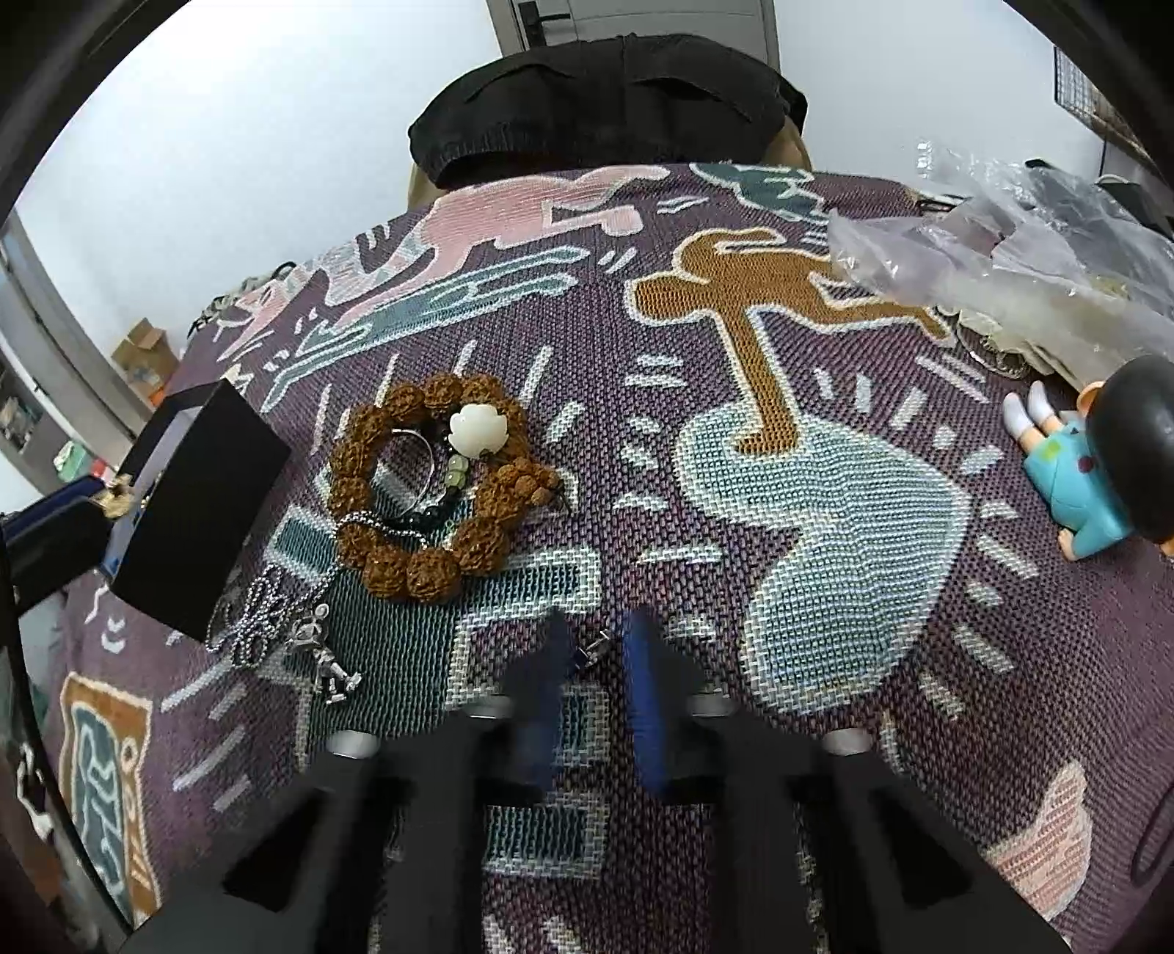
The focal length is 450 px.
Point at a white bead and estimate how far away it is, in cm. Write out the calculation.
Location: (478, 428)
Edges: (477, 403), (477, 457)
Size in the image = 457 - 403 = 54 px
Real size ≈ 1.7 cm
Distance from the camera = focal length × real size / size in the image = 450 × 1.7 / 54 = 14.2 cm
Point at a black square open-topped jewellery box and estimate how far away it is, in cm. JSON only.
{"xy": [205, 461], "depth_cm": 15.2}
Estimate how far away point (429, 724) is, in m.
0.121
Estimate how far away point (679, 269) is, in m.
0.227
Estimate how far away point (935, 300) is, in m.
0.153
